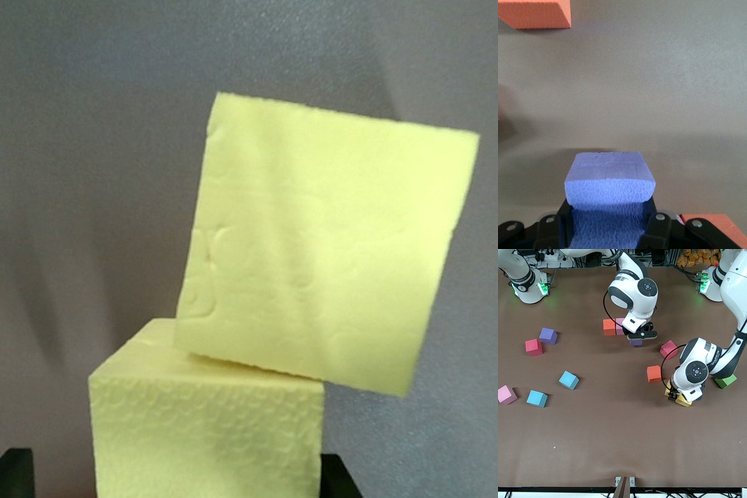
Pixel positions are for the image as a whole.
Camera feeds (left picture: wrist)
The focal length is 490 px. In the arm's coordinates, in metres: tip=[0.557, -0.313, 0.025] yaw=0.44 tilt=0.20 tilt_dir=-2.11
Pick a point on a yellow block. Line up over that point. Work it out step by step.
Yellow block: pixel (208, 477)
Going straight down, the gripper lands at: (174, 478)
Offset right in the picture ≈ 0.017 m
Offset up in the picture ≈ 0.022 m
Picture right, in the arm's axes = (cos(yaw), sin(yaw)) = (cos(0.44), sin(0.44)) = (0.905, 0.426)
Picture up, in the arm's axes = (-sin(yaw), cos(yaw)) = (-0.426, 0.905)
Move = offset right · picture right + offset up · picture up = 0.017 · (0.905, 0.426) + 0.022 · (-0.426, 0.905) = (0.006, 0.027) m
Target = tip + move = (0.557, -0.313) + (0.006, 0.027) = (0.563, -0.286) m
Distance to move = √(0.006² + 0.027²) = 0.028 m
Lined up before moving (within 0.02 m)? 0.028 ≥ 0.02, so no
